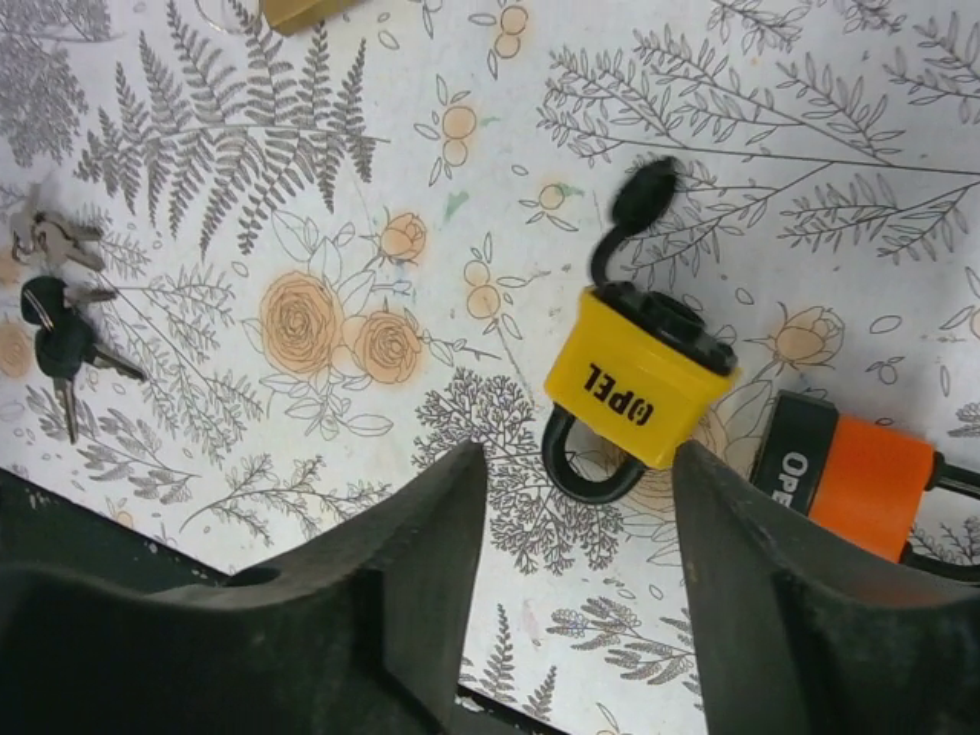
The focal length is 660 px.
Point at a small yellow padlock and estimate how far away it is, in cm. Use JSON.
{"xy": [640, 374], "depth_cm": 18.0}
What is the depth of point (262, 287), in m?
0.26
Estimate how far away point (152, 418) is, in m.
0.28
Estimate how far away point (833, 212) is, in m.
0.19
